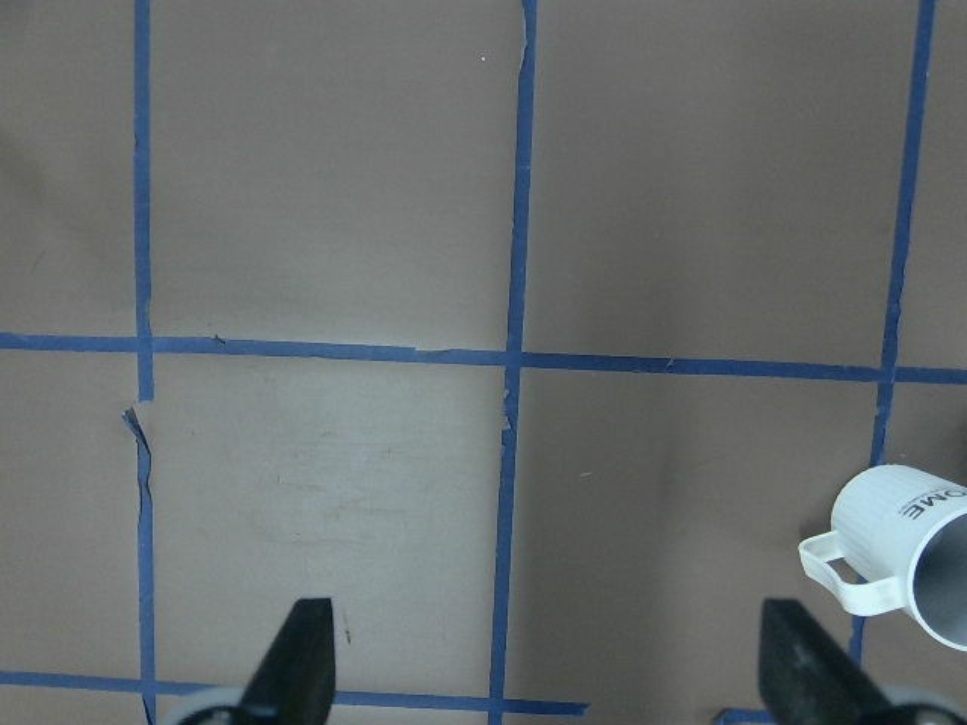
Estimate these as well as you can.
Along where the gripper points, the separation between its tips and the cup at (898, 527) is 223 mm.
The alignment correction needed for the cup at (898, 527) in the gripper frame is 213 mm right and 58 mm down.
